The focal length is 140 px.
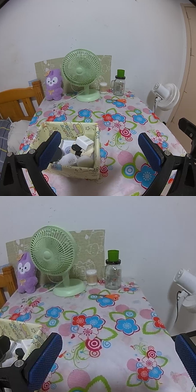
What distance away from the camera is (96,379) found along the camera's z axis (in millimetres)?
274

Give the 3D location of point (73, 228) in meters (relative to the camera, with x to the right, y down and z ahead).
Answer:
(-0.139, -0.339, 0.642)

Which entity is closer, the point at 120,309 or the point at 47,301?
the point at 120,309

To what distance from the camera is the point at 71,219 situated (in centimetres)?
62.0

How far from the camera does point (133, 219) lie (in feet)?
2.043

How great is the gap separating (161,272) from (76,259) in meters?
0.513

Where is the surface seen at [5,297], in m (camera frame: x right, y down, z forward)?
(-0.651, 0.025, 0.785)

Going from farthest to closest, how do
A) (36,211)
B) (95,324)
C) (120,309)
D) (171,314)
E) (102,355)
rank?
(171,314)
(36,211)
(120,309)
(95,324)
(102,355)

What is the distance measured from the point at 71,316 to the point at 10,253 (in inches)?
22.57

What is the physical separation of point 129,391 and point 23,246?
32.04 inches

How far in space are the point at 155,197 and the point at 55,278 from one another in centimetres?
72.0

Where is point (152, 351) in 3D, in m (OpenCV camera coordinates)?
(0.144, 0.160, 0.328)

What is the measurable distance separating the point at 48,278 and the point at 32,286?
0.398 ft

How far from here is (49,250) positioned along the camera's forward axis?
0.482m

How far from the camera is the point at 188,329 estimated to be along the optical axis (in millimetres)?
1070

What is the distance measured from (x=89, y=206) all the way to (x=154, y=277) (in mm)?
569

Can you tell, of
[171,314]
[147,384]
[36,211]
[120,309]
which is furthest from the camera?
[171,314]

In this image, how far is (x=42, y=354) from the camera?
3.21 inches

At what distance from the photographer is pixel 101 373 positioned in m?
0.288

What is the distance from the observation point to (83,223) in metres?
0.633

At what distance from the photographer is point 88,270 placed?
2.325 feet

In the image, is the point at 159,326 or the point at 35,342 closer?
the point at 35,342

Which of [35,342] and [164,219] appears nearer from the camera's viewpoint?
[35,342]
